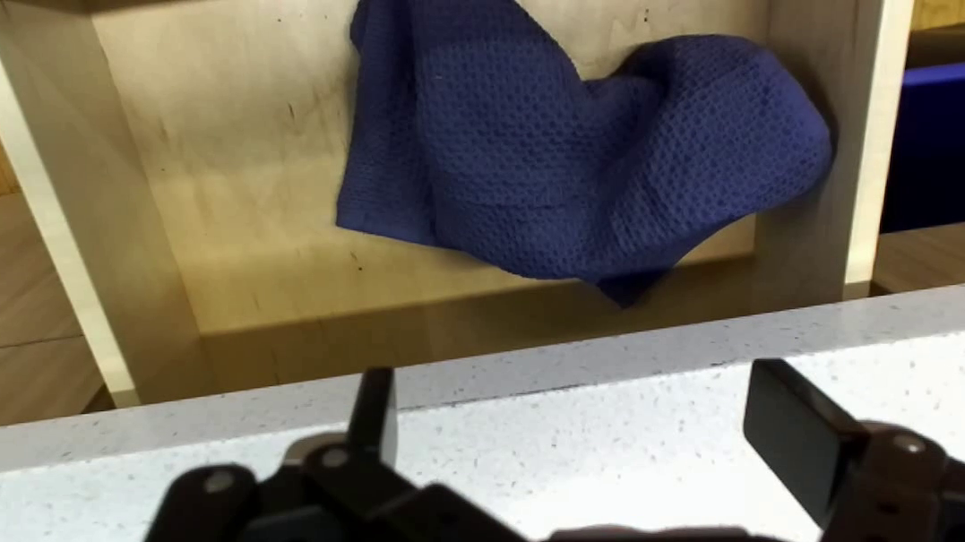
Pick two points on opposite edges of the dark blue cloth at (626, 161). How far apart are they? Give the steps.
True size ≈ 22.1 cm
Opposite edges: (355, 117), (806, 191)
Size in pixels = √((806 - 355)² + (191 - 117)²) = 457 px
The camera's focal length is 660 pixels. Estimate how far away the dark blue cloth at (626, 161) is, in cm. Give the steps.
Depth = focal length · true size / size in pixels = 660 · 22.1 / 457 = 31.9 cm
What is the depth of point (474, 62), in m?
0.292
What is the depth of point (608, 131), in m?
0.318
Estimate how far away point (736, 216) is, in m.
0.302
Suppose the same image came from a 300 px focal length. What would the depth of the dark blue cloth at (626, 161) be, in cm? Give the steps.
Depth = focal length · true size / size in pixels = 300 · 22.1 / 457 = 14.5 cm
